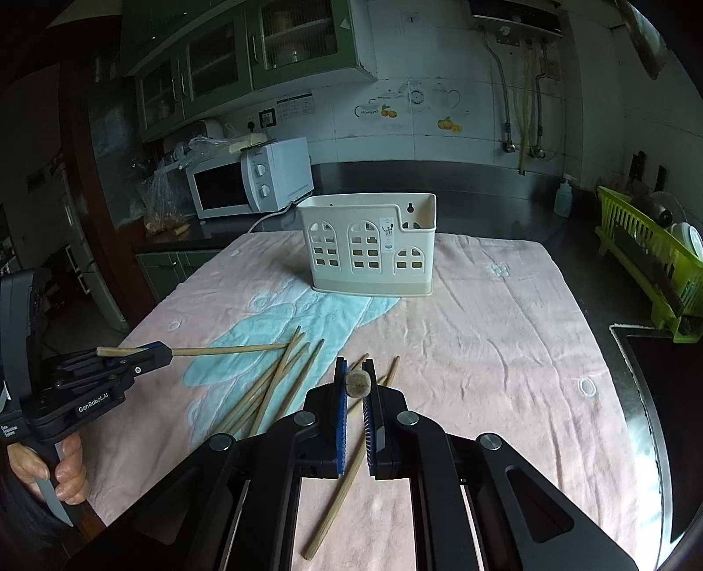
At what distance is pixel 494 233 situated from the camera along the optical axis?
2.007ft

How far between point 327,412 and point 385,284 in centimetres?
33.0

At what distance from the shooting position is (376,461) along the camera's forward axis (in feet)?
0.217

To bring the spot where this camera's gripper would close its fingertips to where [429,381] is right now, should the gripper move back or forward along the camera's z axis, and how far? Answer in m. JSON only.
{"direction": "forward", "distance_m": 0.150}

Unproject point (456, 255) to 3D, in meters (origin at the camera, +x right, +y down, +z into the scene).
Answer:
(0.208, -0.086, 0.497)

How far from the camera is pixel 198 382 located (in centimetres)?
30.3

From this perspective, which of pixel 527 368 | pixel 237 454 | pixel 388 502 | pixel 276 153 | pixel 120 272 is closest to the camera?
pixel 237 454

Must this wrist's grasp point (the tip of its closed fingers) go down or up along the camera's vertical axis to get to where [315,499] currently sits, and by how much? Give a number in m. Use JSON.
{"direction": "down", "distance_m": 0.137}

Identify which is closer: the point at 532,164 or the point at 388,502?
the point at 388,502

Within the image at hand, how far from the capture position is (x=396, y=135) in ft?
3.098

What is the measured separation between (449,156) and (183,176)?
3.911ft

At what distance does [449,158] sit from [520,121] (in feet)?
1.177

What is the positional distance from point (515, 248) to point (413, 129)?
27.88 inches

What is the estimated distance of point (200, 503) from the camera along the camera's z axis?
0.043m

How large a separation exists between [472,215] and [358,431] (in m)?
0.725

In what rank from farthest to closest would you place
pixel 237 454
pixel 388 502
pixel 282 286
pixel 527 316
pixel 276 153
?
1. pixel 276 153
2. pixel 282 286
3. pixel 527 316
4. pixel 388 502
5. pixel 237 454

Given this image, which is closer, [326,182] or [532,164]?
[532,164]

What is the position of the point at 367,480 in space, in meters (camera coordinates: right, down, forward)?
(0.015, 0.159, 0.199)

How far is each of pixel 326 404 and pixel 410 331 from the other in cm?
27.1

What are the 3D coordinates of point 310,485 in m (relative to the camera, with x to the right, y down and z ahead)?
(-0.035, 0.166, 0.198)

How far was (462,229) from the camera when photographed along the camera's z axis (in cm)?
64.1

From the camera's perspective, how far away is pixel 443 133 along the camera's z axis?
882 mm

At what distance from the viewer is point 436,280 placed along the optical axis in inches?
17.20

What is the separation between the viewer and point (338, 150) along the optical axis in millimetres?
1041

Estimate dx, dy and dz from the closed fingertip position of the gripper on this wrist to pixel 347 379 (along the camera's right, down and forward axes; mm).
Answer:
(-2, -6, -28)

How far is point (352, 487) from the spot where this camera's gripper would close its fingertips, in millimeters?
144

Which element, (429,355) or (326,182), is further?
(326,182)
